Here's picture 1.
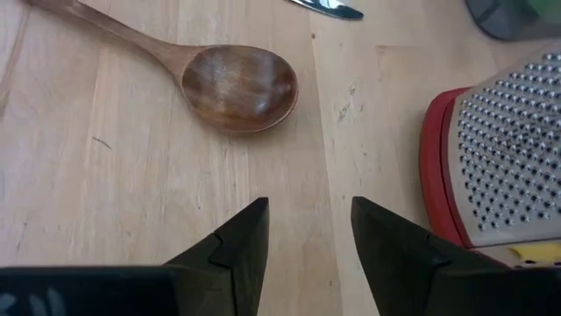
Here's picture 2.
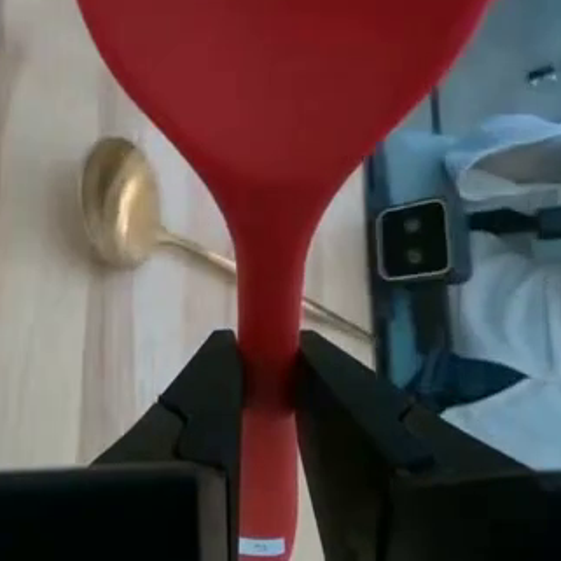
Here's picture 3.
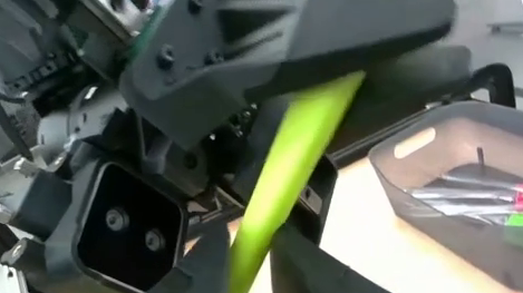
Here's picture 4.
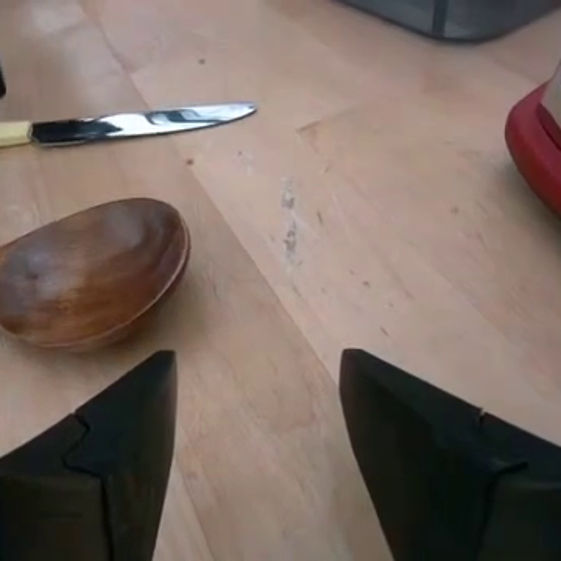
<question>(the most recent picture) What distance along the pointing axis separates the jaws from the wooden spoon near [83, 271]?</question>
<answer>Approx. 4.7 cm.</answer>
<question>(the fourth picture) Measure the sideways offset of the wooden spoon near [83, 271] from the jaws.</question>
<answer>Left: 4.8 cm.</answer>
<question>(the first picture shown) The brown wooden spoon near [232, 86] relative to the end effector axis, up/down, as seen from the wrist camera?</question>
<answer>Up: 3.8 cm.</answer>
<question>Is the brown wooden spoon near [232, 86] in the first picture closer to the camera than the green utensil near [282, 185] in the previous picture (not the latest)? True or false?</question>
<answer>False.</answer>
